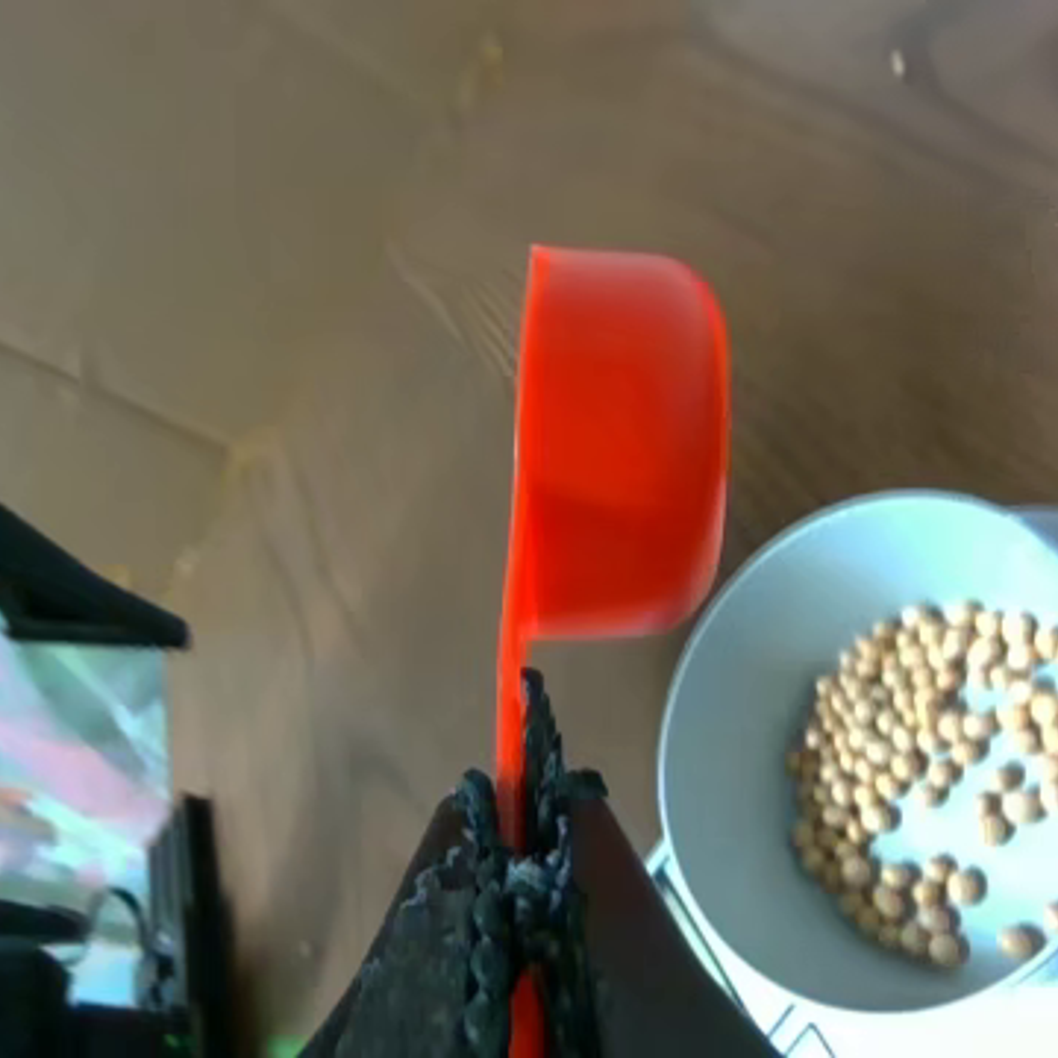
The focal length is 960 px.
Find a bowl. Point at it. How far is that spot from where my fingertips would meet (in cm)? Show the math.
Where the fingertips would meet: at (491, 873), depth ≈ 9.5 cm
Bowl: at (903, 548), depth ≈ 24.5 cm
Ahead = object depth − fingertip depth = 24.5 − 9.5 = 15.0 cm
Right of the fingertips ≈ 10.6 cm
Down from the fingertips ≈ -2.8 cm
Total distance = √(ahead² + right² + down²) = √(15.0² + 10.6² + (-2.8)²) = 18.6 cm
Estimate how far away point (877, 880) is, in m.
0.24
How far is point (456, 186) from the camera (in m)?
0.80
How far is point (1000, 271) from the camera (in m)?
0.34
